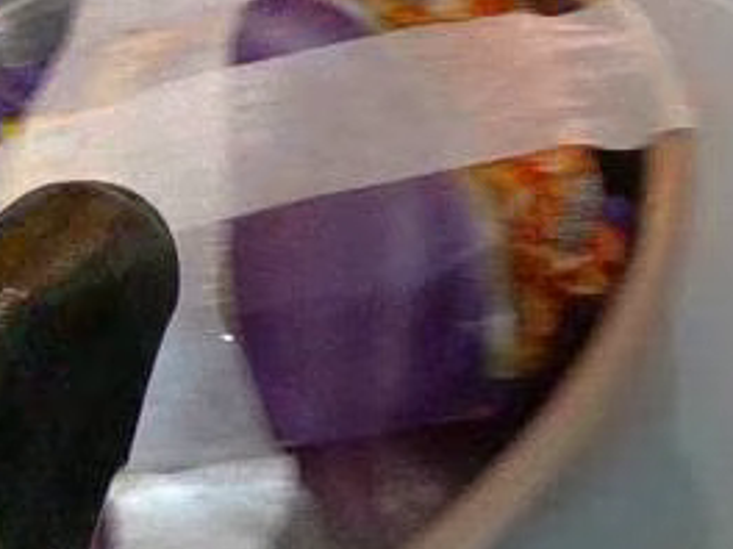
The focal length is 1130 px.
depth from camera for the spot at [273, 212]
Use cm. 13.8 centimeters or so.
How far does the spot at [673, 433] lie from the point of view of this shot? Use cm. It's about 15.0 centimeters away.
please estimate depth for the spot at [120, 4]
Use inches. It's 7.8 inches away.
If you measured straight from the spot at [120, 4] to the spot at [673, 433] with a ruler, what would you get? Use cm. 11.9 centimeters or so.
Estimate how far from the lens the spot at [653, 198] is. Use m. I'd say 0.127 meters.
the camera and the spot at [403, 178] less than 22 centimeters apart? yes
